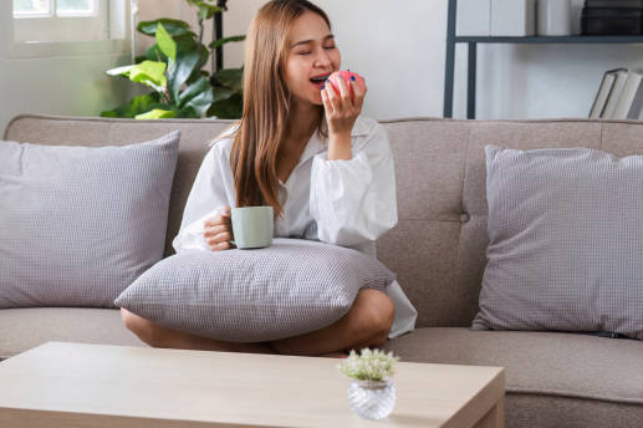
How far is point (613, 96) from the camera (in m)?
3.43
